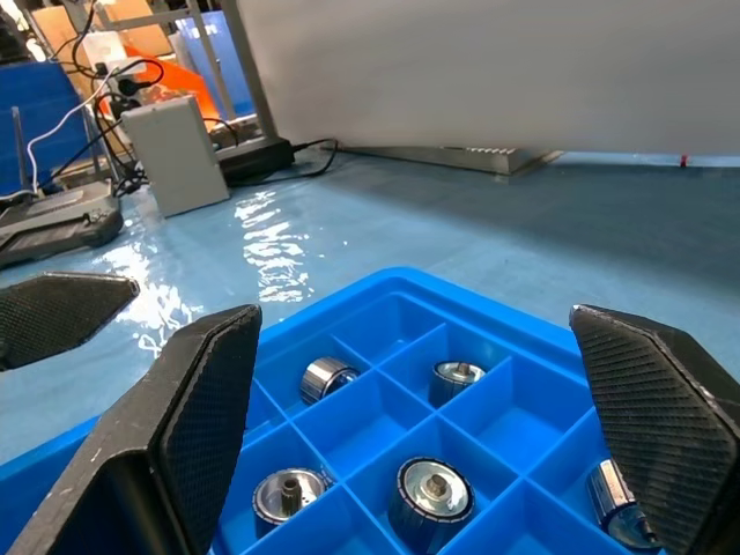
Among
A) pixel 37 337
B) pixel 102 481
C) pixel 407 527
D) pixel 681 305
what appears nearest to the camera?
pixel 102 481

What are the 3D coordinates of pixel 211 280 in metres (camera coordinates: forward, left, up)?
(0.489, 0.162, -0.001)

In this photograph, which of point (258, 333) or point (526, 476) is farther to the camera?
point (526, 476)

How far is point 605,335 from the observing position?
9.1cm

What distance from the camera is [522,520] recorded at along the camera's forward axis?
17.6 centimetres

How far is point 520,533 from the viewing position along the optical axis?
0.580 ft

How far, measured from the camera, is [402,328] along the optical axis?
0.30 meters

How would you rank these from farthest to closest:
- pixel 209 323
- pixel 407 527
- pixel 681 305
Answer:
pixel 681 305
pixel 407 527
pixel 209 323

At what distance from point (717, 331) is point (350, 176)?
57.8 cm

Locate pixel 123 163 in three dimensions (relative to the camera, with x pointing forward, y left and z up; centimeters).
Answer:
(96.0, 50.8, 24.8)

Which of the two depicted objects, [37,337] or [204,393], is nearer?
[204,393]

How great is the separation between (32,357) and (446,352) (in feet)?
0.65

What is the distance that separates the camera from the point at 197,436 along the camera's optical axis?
6.7cm

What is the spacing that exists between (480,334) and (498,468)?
7.7 cm

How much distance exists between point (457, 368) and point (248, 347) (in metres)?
0.17

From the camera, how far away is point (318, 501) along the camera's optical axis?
0.18 m

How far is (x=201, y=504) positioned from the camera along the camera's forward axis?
0.223 ft

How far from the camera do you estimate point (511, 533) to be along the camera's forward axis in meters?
0.17

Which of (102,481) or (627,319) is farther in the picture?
(627,319)

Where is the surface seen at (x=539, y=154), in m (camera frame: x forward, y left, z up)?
(0.606, -0.239, 0.168)

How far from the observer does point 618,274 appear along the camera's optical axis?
0.34 metres

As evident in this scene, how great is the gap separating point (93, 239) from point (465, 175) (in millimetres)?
565

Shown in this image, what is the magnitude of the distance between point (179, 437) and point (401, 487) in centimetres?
14.0
